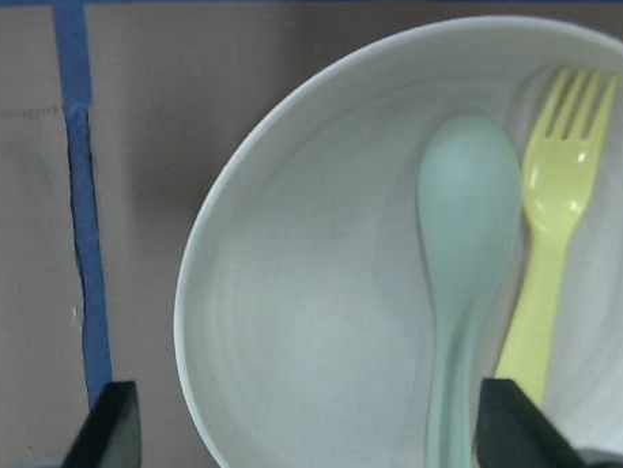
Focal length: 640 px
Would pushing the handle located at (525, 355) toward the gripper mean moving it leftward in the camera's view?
yes
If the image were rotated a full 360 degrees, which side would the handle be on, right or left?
right
